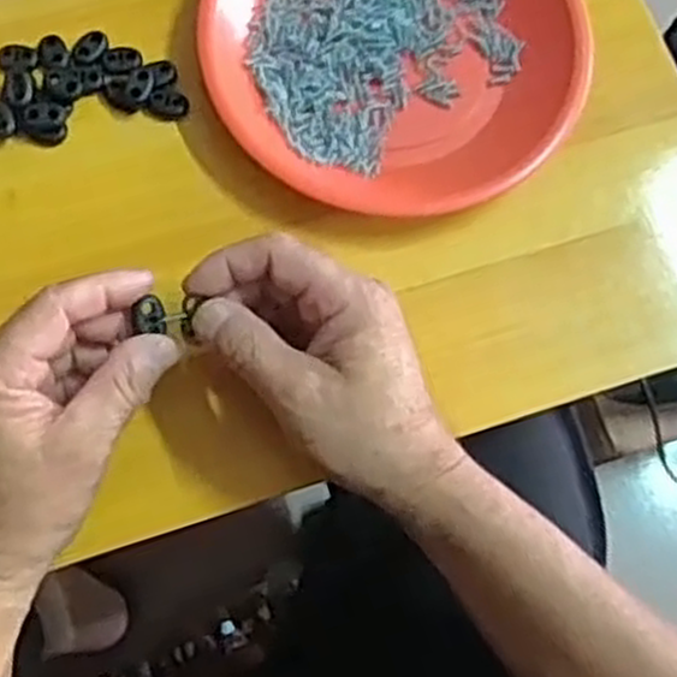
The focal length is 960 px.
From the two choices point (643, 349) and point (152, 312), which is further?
point (643, 349)

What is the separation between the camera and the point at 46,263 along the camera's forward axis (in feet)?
1.531

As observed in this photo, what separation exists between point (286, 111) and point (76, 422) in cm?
19.6

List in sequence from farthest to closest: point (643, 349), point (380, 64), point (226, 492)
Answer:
1. point (643, 349)
2. point (380, 64)
3. point (226, 492)

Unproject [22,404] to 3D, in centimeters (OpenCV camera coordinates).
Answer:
(-12.6, 2.6, 37.5)

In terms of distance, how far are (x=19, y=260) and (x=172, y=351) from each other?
111 mm

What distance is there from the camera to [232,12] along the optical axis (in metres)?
0.477

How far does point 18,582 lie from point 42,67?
25.6cm

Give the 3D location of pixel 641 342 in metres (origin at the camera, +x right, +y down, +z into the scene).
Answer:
(0.181, 0.000, 0.605)

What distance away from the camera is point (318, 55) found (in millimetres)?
492

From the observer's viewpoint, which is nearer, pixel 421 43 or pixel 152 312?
pixel 152 312

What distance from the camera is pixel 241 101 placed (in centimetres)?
47.3

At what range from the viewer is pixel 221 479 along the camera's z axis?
451 mm

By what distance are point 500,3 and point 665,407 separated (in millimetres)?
396

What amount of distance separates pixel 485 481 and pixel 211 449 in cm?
12.8

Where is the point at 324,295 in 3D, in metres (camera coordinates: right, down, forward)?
(-0.007, -0.019, 0.402)

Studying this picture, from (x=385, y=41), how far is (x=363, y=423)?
0.217 metres

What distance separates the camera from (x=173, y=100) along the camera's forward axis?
482 millimetres

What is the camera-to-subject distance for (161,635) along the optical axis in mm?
1030

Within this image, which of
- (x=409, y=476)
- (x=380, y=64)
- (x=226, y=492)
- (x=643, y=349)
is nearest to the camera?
(x=409, y=476)

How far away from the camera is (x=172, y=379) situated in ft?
1.490

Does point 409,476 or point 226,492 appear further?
point 226,492

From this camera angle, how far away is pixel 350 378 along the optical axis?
39.5cm
